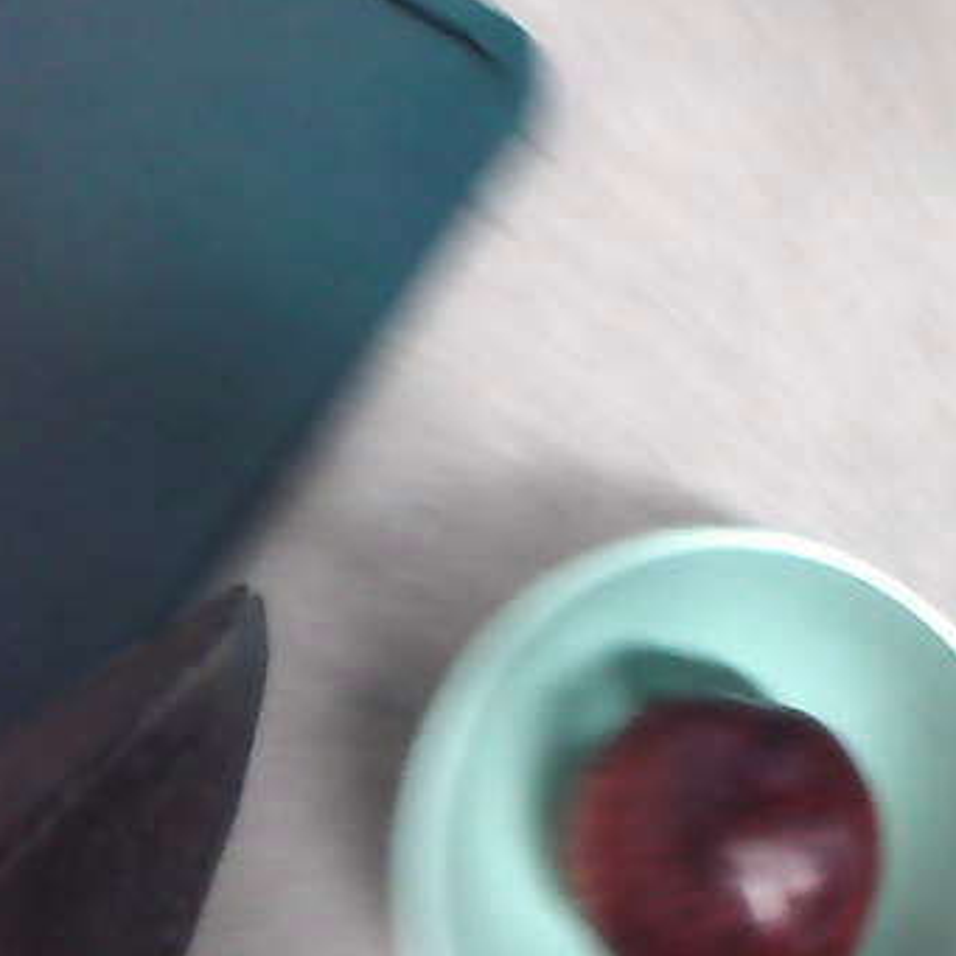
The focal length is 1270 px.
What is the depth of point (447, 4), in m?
0.360
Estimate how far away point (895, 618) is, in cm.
26.1
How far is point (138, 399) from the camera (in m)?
0.313
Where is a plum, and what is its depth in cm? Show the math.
Pixel: (721, 845)
Endpoints: (564, 839), (878, 839)
Apparent size = 878 - 564 = 314 px
Actual size ≈ 6.1 cm
Distance from the camera = focal length × actual size / apparent size = 1270 × 6.1 / 314 = 24.7 cm
